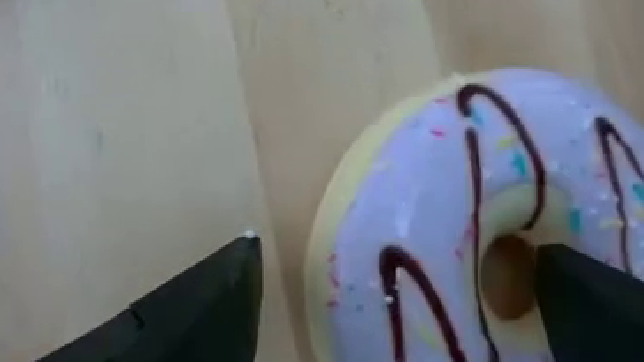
[request] From where the fingers are now, what move reaches the lilac donut at (519, 258)? Give all three directions. Use cm. No need to be exact. Use signs: + is right and up and forward.
[reply] 2, 0, 0
